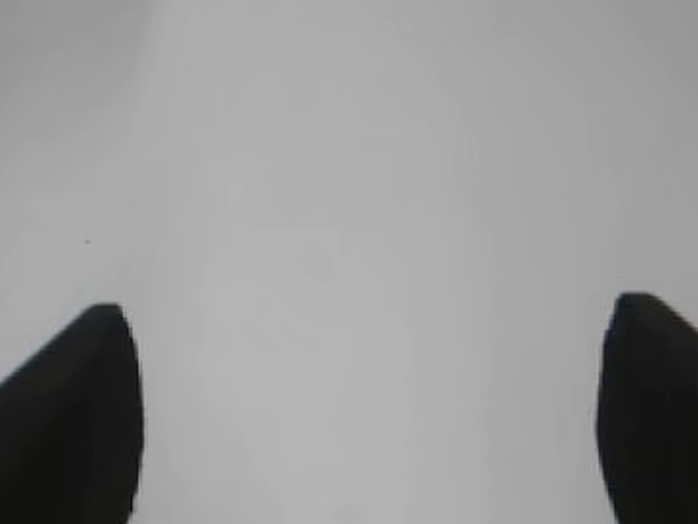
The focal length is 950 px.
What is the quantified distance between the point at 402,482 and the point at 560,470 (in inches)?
2.15

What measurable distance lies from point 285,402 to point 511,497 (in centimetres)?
8.4

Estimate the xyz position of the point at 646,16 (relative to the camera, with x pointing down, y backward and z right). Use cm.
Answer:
(-11.8, -44.6, 14.3)

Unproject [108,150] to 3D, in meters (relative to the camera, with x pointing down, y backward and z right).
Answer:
(-0.047, -0.401, -0.100)

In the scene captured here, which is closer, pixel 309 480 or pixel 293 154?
pixel 309 480

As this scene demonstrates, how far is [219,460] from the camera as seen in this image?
33.5cm

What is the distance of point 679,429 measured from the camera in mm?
97

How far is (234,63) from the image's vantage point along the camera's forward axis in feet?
1.404

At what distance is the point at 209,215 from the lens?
385mm

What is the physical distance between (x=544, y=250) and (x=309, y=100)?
12.3cm

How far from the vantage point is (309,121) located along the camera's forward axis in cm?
41.1

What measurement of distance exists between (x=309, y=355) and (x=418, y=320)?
0.142 ft

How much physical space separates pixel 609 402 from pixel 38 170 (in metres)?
0.324

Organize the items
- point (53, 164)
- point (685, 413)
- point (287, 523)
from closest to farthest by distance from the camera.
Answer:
point (685, 413) < point (287, 523) < point (53, 164)

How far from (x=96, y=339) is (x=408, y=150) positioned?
0.306 meters

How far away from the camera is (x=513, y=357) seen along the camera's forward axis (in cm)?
35.5

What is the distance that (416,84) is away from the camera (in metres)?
0.423

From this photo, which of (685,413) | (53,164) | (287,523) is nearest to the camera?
(685,413)

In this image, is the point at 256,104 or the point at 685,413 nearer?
the point at 685,413

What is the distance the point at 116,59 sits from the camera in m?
0.428

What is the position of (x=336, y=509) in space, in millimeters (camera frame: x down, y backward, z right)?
(82, -327, -4)

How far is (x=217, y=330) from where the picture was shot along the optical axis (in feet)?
1.179

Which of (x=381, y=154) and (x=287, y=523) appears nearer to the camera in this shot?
(x=287, y=523)
